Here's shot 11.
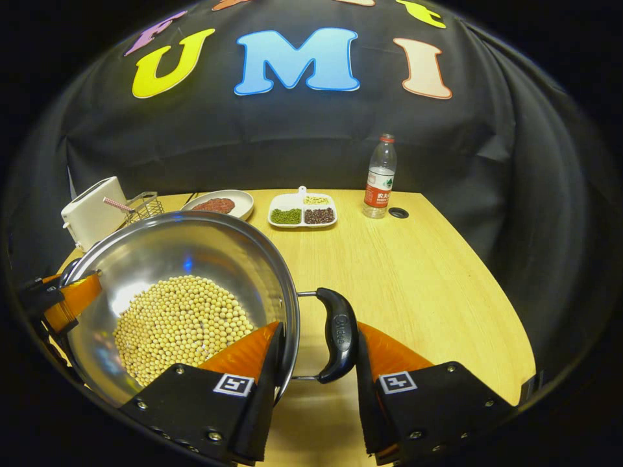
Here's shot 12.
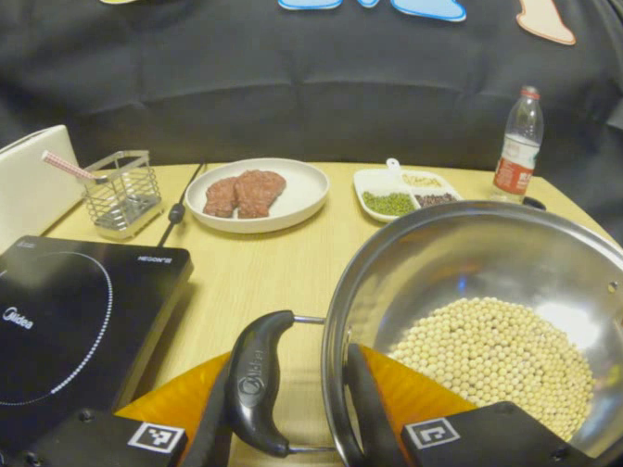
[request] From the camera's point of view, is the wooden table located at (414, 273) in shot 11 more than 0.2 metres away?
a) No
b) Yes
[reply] b
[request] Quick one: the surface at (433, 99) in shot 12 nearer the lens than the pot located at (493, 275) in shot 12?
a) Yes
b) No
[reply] b
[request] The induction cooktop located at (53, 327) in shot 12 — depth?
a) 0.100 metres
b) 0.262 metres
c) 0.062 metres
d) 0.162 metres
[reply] d
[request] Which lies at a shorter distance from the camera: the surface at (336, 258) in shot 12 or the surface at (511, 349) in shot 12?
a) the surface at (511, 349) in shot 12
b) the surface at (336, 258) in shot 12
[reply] a
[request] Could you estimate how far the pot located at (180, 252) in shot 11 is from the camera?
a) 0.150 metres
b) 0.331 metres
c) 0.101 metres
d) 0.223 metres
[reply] d
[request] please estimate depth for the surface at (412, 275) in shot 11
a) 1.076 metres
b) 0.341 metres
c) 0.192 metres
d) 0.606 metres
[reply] b
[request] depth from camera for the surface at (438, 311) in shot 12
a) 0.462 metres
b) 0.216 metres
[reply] b
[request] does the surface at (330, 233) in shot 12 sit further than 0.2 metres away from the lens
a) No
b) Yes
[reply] b
